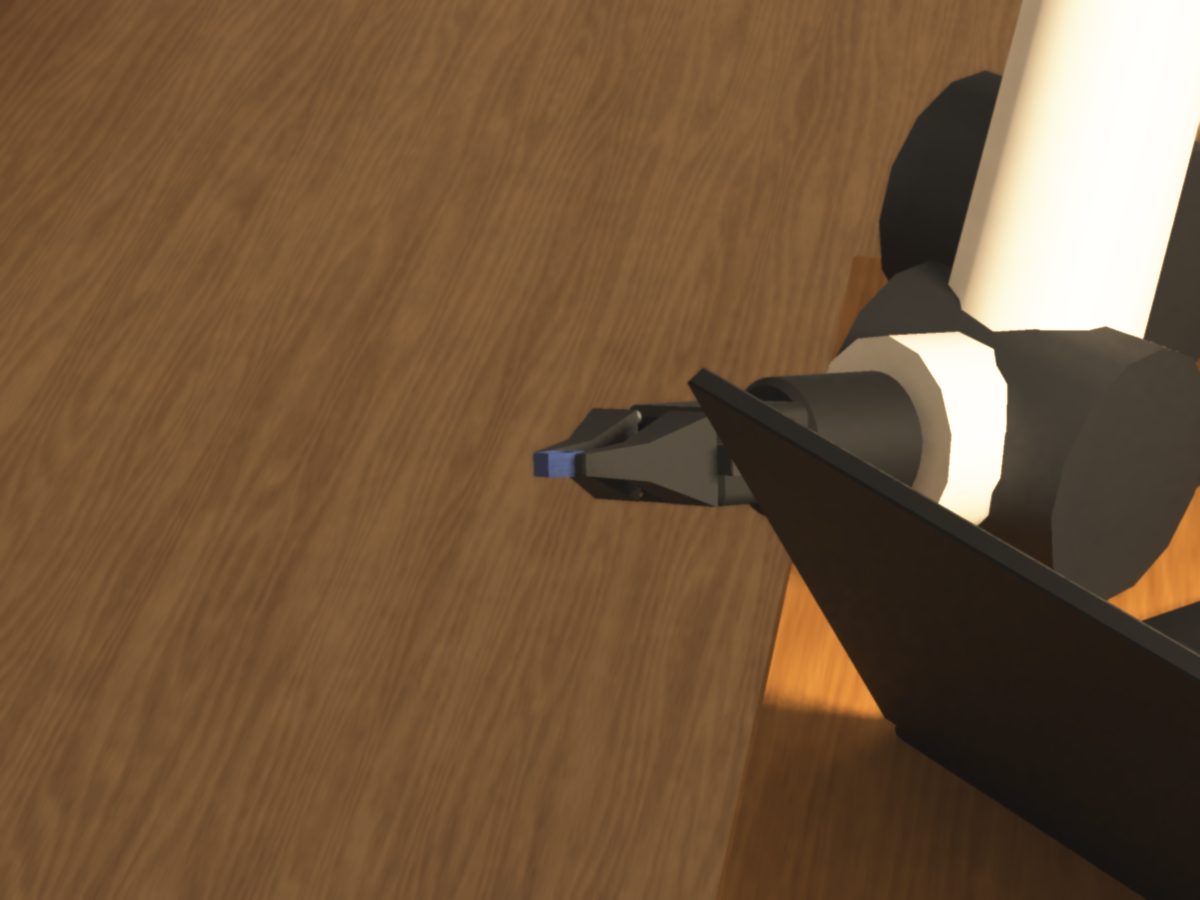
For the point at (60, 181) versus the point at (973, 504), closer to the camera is the point at (973, 504).
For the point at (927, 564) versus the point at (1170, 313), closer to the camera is the point at (927, 564).
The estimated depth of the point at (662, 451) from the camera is 1.4 metres.
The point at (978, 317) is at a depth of 1.5 metres.
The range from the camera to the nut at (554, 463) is 1.4 metres.
